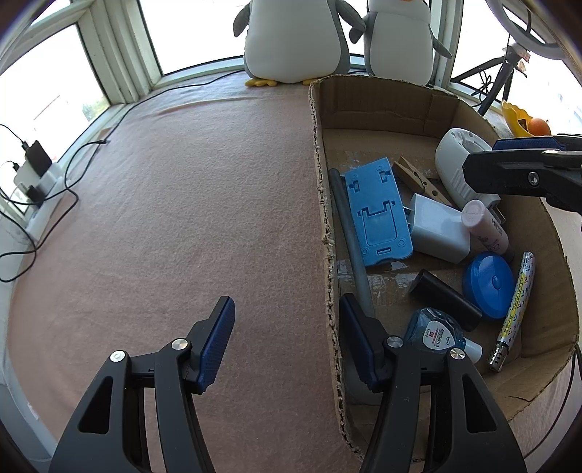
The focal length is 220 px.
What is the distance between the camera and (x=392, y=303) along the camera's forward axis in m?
0.121

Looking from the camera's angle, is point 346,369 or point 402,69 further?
point 402,69

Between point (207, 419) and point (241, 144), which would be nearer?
point (207, 419)

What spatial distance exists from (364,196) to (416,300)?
3.07 inches

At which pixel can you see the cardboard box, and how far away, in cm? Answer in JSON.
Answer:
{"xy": [393, 106], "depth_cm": 18.3}

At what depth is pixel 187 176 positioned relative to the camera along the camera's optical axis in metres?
0.202

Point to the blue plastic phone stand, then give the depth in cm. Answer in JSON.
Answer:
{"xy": [378, 215], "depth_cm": 13.6}

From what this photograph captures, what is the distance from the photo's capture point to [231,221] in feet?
0.549

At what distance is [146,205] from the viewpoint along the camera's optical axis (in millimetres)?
189

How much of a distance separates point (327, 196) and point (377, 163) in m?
0.080

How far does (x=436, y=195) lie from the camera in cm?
14.6

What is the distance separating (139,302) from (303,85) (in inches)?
14.38

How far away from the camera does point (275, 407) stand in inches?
3.99

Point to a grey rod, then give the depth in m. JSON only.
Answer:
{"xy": [351, 247], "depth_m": 0.138}

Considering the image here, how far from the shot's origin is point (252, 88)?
308 mm

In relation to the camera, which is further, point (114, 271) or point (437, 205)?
point (114, 271)

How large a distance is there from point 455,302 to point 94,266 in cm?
29.4

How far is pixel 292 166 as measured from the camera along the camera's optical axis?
0.192 meters

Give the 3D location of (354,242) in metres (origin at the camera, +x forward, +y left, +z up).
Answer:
(0.139, -0.043, 0.000)

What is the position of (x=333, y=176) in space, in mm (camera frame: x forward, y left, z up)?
(168, -36, 52)
